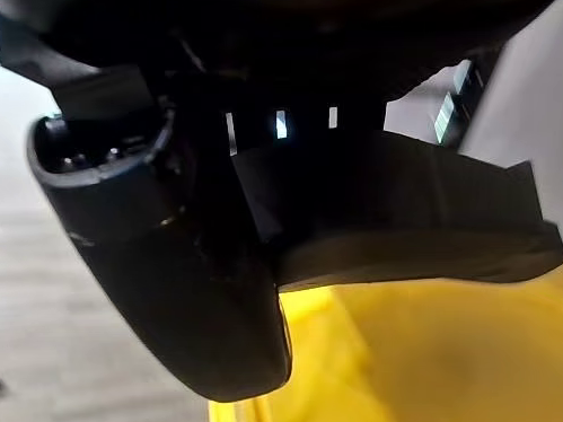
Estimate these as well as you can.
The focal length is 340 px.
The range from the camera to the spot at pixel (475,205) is 92 millimeters.
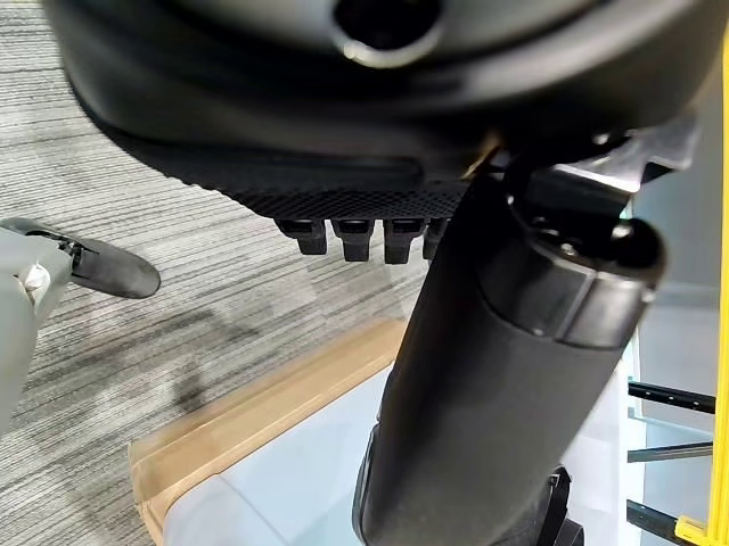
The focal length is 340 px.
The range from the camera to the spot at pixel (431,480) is 75 millimeters.
